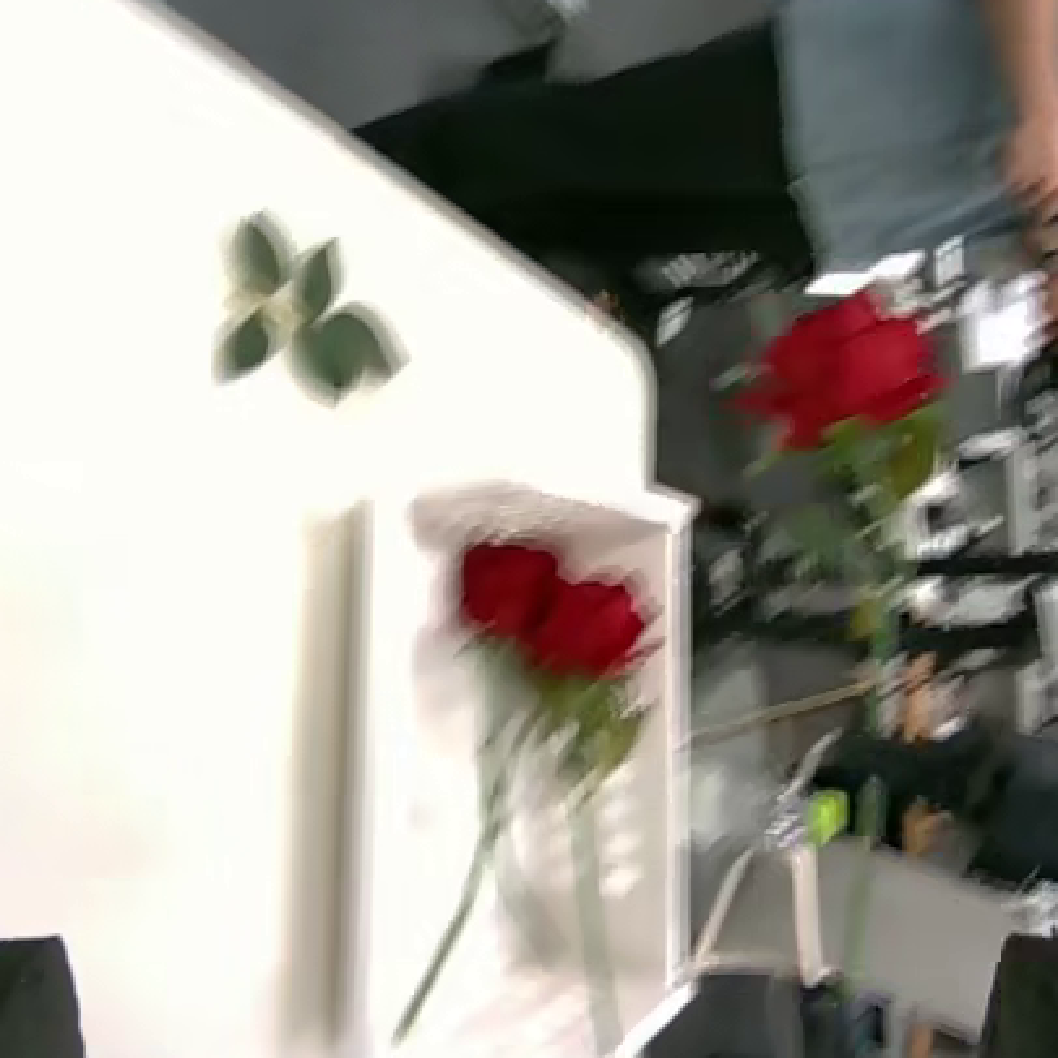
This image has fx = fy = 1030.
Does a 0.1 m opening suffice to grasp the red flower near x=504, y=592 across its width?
Yes
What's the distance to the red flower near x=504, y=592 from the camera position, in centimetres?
Approximately 66.7 cm
